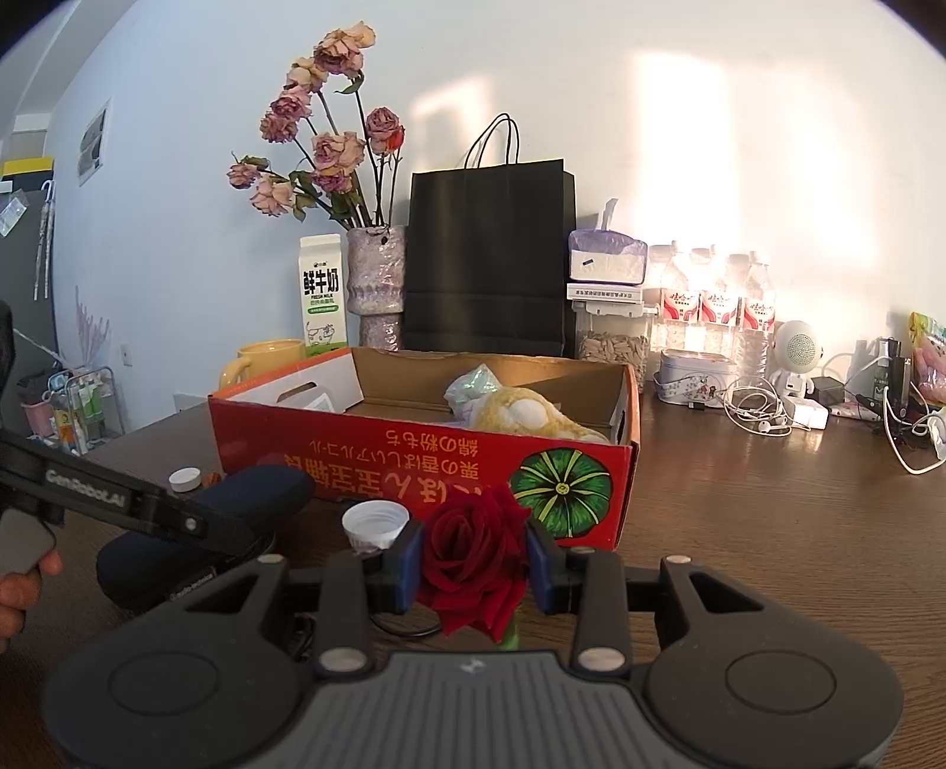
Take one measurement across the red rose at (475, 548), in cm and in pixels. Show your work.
Physical size ≈ 4.0 cm
Edges: (468, 625), (481, 495)
Apparent size = sqrt((481 - 468)^2 + (625 - 495)^2) = 131 px
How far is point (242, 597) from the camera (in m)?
0.076
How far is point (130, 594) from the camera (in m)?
0.142
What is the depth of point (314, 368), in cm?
45.4
